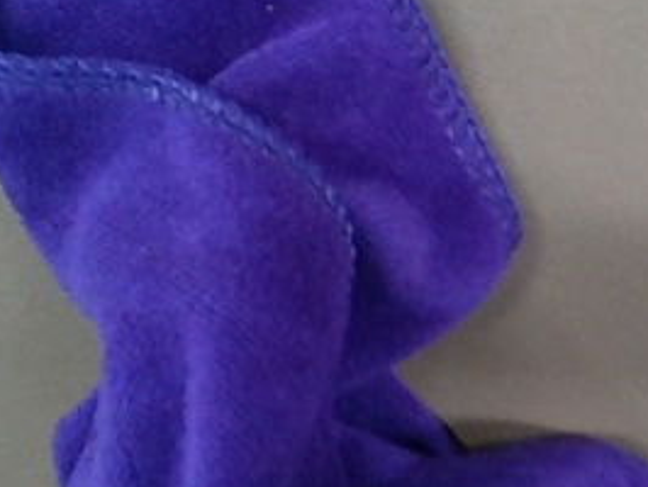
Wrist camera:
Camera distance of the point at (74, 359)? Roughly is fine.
20 cm
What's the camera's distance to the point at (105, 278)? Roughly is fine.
15 cm
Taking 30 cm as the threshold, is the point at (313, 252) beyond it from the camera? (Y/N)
N
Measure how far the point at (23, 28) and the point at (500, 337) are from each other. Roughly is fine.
11 cm
